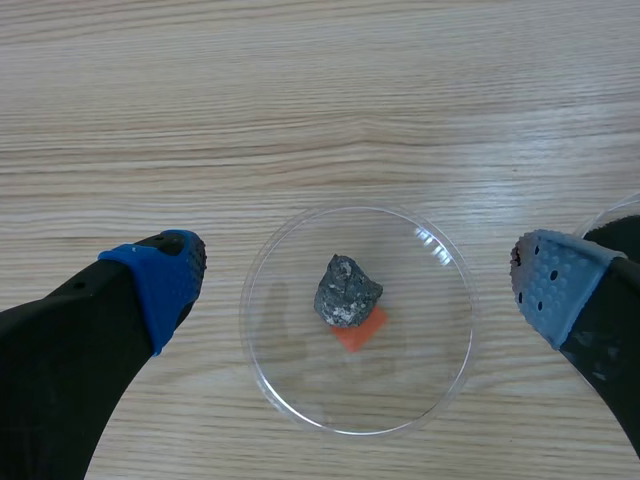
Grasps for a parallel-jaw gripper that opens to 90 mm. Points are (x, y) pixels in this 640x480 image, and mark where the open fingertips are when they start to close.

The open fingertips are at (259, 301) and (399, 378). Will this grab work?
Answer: No

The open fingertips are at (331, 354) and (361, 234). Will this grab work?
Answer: Yes

